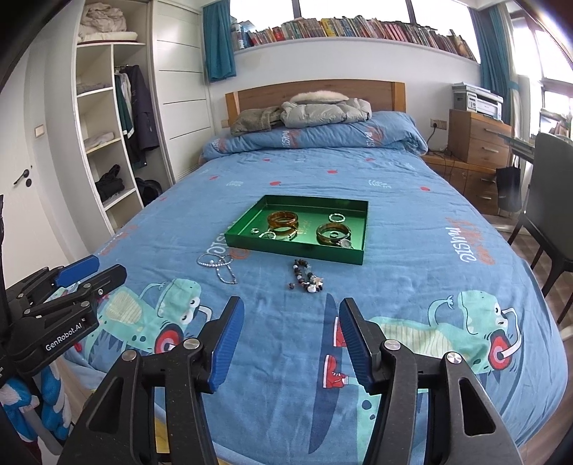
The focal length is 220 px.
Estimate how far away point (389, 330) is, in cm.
28.0
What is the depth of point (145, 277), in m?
0.432
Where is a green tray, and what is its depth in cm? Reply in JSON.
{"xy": [297, 247], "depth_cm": 42.1}
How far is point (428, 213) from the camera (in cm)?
53.0
